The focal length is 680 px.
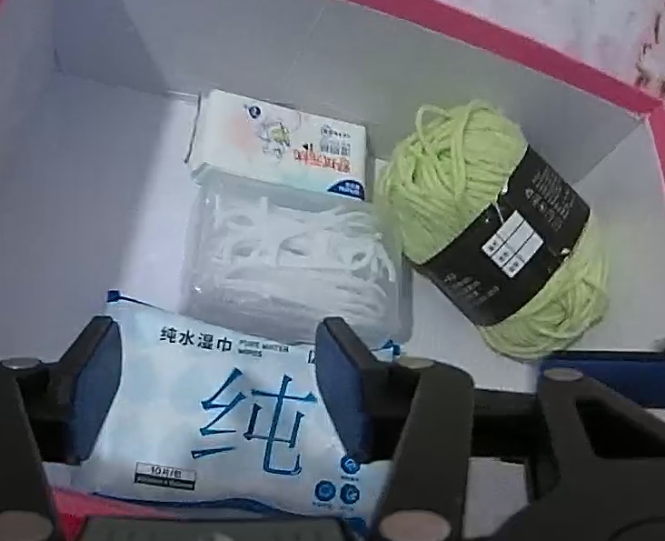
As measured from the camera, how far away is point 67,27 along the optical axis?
27.1 centimetres

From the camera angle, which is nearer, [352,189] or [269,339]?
[269,339]

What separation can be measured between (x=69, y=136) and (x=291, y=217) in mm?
108

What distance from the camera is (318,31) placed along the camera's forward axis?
0.884 ft

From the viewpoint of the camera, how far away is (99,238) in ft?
0.90

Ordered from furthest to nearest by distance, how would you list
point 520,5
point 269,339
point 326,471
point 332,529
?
1. point 520,5
2. point 269,339
3. point 326,471
4. point 332,529

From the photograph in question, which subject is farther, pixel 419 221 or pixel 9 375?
pixel 419 221

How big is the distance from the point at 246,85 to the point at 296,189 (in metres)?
0.06

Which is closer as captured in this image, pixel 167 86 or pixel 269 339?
pixel 269 339

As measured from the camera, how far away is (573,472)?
73 millimetres

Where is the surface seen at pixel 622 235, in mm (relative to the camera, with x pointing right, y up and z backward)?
(139, 12, -303)

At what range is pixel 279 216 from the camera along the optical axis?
28.3 centimetres

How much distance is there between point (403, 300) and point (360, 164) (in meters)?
0.07

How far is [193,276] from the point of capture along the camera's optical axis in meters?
0.26

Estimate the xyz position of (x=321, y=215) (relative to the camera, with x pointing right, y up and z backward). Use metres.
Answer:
(-0.005, 0.023, -0.292)

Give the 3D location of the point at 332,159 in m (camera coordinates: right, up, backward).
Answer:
(0.000, 0.050, -0.308)

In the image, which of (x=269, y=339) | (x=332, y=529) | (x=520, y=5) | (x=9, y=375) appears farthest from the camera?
(x=520, y=5)

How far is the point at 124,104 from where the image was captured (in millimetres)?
304

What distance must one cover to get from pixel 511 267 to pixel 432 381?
184 mm

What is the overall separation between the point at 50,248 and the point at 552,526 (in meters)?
0.24

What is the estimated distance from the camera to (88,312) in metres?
0.26

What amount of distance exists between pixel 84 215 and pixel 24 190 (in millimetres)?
28

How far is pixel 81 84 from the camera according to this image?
299 millimetres
